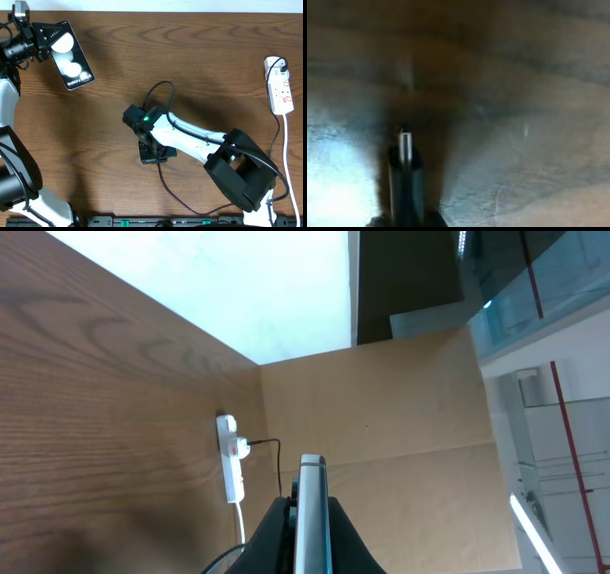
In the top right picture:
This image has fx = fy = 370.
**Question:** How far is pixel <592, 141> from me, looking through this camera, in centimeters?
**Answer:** The camera sees pixel <592, 141> at a depth of 9 cm.

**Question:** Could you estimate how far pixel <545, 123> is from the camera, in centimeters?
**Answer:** The distance between the lens and pixel <545, 123> is 8 cm.

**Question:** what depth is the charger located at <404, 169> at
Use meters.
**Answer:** The charger located at <404, 169> sits 0.08 m from the camera.

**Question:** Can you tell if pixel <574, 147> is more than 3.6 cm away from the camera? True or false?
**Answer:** True.

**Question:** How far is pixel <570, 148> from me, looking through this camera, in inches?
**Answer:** From where the picture was taken, pixel <570, 148> is about 3 in away.

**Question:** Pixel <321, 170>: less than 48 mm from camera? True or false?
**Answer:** False.

